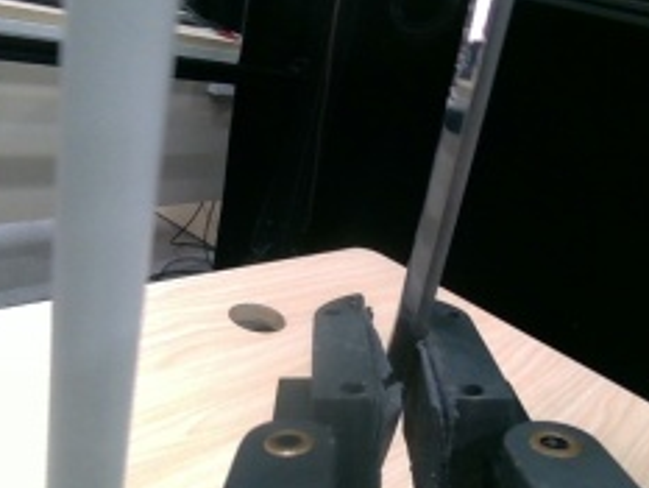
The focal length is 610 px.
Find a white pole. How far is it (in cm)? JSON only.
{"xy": [121, 9], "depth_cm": 9.7}
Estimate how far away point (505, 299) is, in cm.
131.8
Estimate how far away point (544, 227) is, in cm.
123.4
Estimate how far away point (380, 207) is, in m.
1.486
